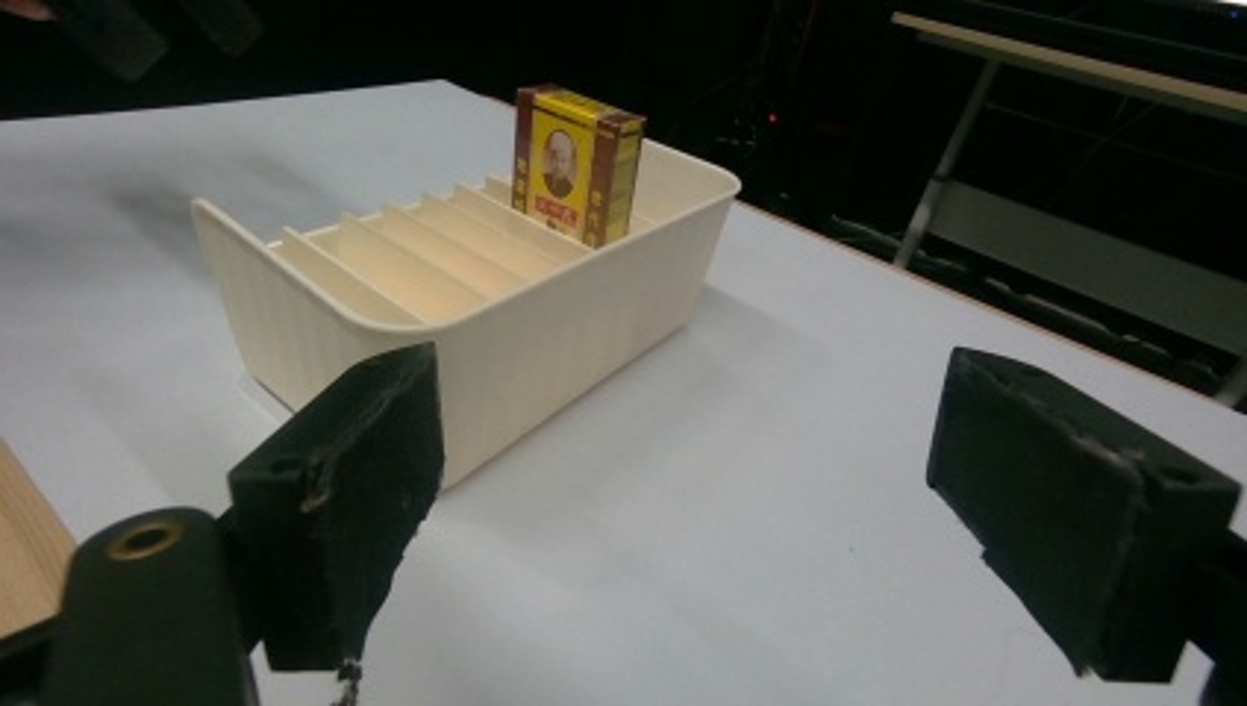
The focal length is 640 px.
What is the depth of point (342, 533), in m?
0.064
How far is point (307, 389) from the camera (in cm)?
24.9
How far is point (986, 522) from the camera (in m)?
0.085
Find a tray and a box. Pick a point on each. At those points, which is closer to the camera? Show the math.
Tray: pixel (486, 345), depth ≈ 22.0 cm
Box: pixel (580, 163), depth ≈ 31.7 cm
Comparison: 22.0 < 31.7
Closer: tray
